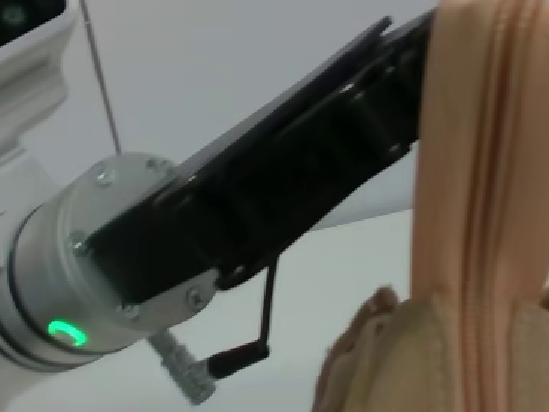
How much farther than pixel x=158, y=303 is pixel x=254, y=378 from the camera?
37.7 cm
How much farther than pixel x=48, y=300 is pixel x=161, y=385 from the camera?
37.1 cm
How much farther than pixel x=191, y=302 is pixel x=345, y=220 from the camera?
56.3 cm
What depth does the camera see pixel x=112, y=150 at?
73.3 cm
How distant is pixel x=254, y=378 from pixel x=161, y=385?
6.4 cm
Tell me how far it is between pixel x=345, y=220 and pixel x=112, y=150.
21.1 cm
